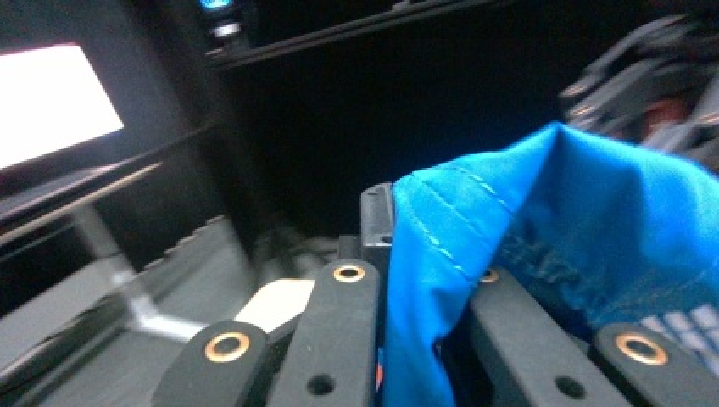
Relative to the camera, the surface at x=312, y=128 sits at a depth of 1.32 meters.
Along the camera's viewing axis, the surface at x=66, y=314 is 1.44 meters out.
The distance of the surface at x=183, y=333 from the surface at x=66, y=314 is about 0.44 meters.
